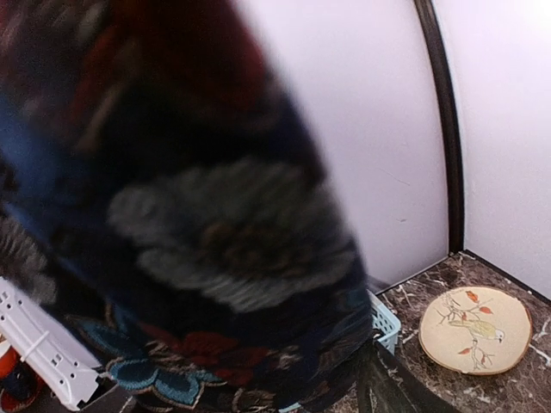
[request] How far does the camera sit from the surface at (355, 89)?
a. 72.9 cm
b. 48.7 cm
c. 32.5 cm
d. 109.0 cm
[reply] b
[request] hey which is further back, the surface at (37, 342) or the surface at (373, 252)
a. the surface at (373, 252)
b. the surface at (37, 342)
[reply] a
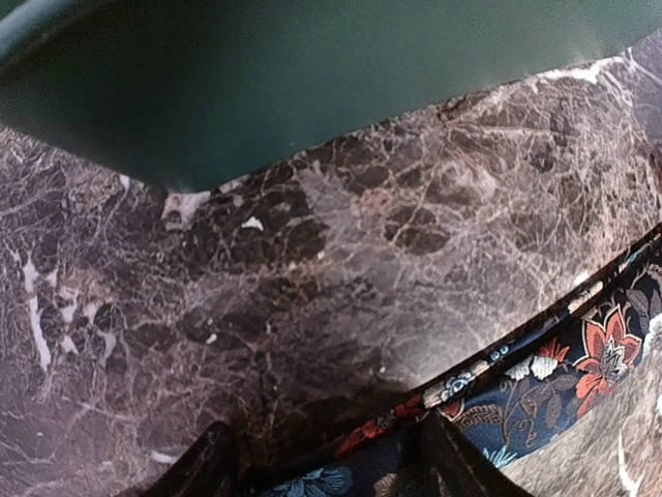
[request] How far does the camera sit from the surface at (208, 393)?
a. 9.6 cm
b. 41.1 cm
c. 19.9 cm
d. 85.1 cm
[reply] a
